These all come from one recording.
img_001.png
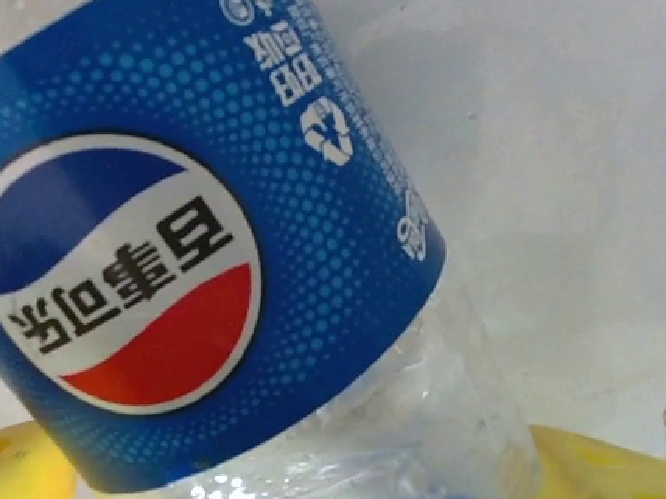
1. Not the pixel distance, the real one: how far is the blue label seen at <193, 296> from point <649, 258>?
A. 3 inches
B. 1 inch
A
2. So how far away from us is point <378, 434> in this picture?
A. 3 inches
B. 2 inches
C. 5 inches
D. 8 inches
A
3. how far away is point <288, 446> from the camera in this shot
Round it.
3 inches
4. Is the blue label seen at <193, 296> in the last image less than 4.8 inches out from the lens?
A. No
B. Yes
B
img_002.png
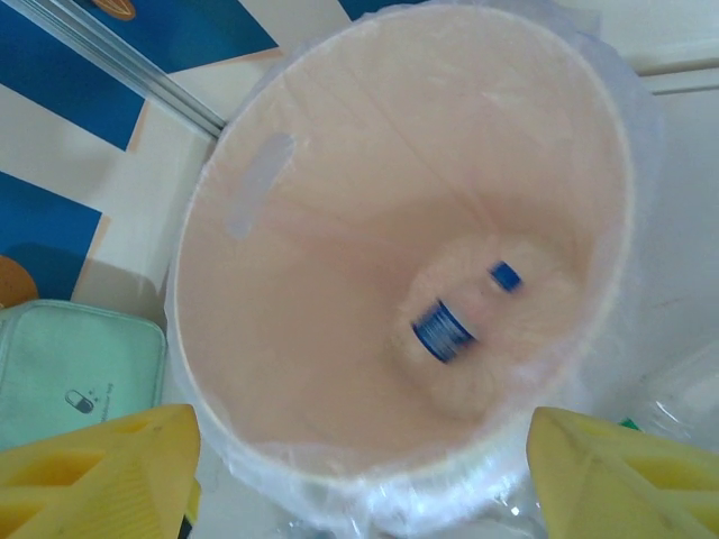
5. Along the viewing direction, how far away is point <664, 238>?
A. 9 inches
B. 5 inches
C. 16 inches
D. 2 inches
C
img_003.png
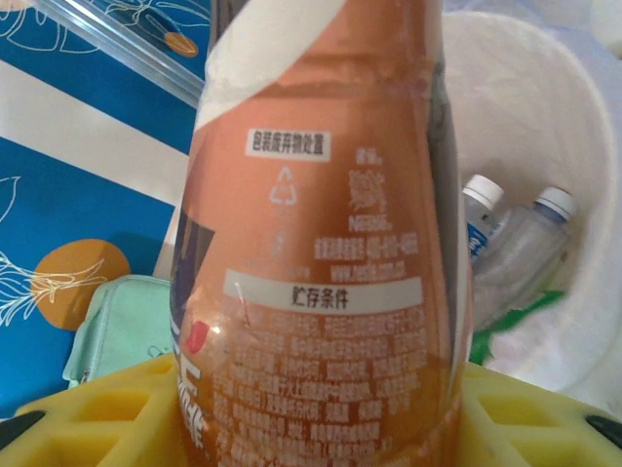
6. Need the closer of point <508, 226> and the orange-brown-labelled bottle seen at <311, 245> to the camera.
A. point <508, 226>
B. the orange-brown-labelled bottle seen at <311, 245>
B
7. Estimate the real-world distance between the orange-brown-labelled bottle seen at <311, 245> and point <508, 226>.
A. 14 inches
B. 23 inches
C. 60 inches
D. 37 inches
A
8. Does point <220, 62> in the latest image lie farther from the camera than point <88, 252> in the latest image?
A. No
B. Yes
A
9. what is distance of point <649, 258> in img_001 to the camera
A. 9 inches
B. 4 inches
B
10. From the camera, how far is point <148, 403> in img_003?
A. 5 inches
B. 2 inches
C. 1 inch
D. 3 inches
D
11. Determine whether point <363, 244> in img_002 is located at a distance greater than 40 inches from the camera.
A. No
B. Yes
A
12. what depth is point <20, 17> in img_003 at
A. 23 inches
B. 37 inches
A
